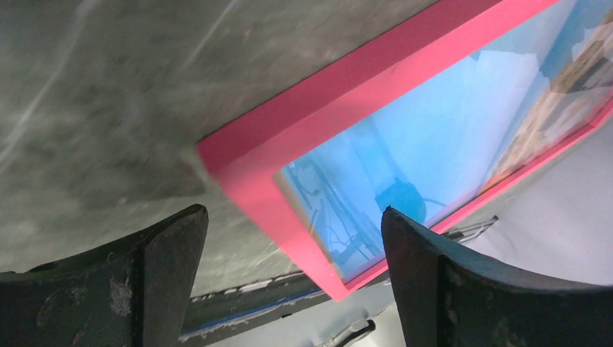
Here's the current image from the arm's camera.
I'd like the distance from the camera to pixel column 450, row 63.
15.2 cm
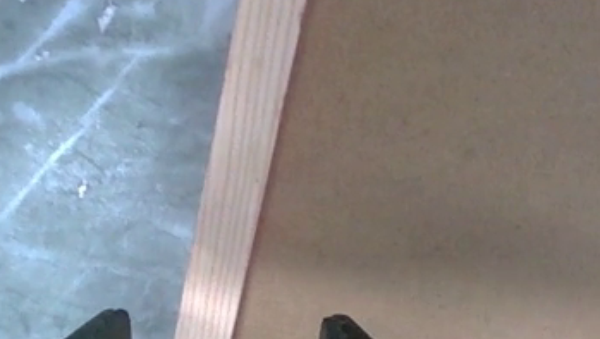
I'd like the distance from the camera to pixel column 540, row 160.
18.9 cm
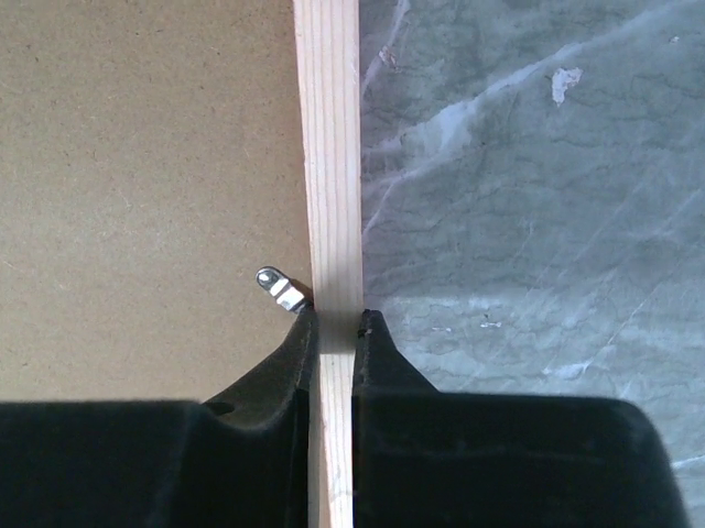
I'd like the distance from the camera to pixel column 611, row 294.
16.2 cm
